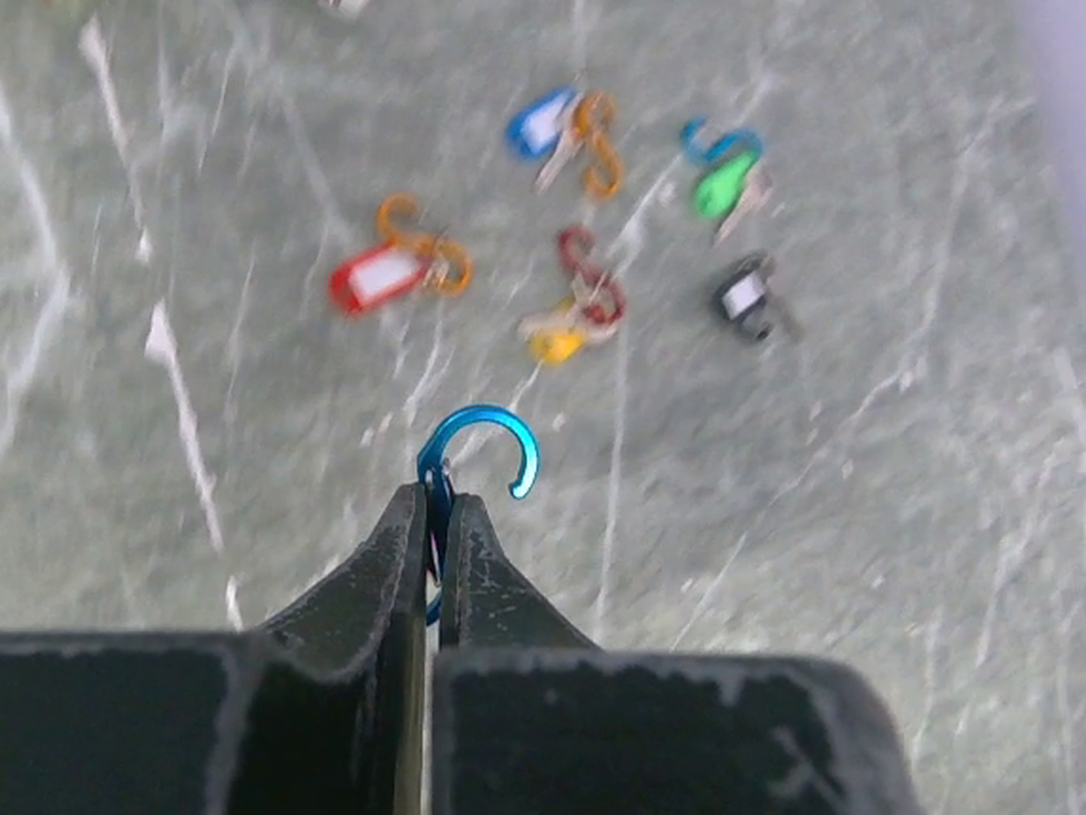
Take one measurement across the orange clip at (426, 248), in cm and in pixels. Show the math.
Physical size ≈ 5.2 cm
Opposite edges: (381, 203), (464, 286)
Size in the image = √((464 − 381)² + (286 − 203)²) = 117 px
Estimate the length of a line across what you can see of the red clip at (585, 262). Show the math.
Physical size ≈ 5.2 cm
Opposite edges: (570, 226), (611, 323)
Size in the image = √((611 − 570)² + (323 − 226)²) = 105 px
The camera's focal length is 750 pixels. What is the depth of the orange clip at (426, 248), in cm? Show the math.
Depth = focal length × physical size ÷ size in the image = 750 × 5.2 ÷ 117 = 33.3 cm
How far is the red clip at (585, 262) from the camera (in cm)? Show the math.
Depth = focal length × physical size ÷ size in the image = 750 × 5.2 ÷ 105 = 37.1 cm
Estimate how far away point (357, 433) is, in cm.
32.0
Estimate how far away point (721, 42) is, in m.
0.419
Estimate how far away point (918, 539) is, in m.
0.440
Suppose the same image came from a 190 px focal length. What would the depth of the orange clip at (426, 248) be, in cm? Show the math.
Depth = focal length × physical size ÷ size in the image = 190 × 5.2 ÷ 117 = 8.4 cm
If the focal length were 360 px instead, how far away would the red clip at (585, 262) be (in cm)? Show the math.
Depth = focal length × physical size ÷ size in the image = 360 × 5.2 ÷ 105 = 17.8 cm
